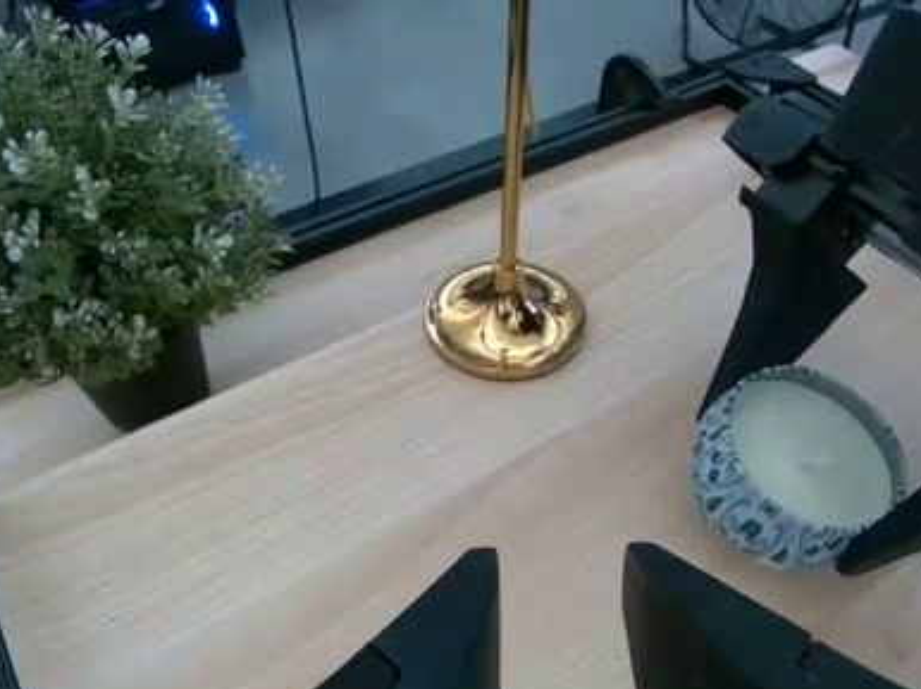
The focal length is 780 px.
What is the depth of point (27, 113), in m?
0.322
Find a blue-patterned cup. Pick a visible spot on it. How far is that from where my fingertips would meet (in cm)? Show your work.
Where the fingertips would meet: at (555, 572), depth ≈ 11.0 cm
Blue-patterned cup: at (771, 418), depth ≈ 24.8 cm
Forward = object depth - fingertip depth = 24.8 - 11.0 = 13.8 cm
Right of the fingertips ≈ 8.2 cm
Down from the fingertips ≈ -2.5 cm
Straight-line distance = √(forward² + right² + down²) = √(13.8² + 8.2² + (-2.5)²) = 16.2 cm
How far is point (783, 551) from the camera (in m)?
0.224
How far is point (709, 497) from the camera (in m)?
0.234
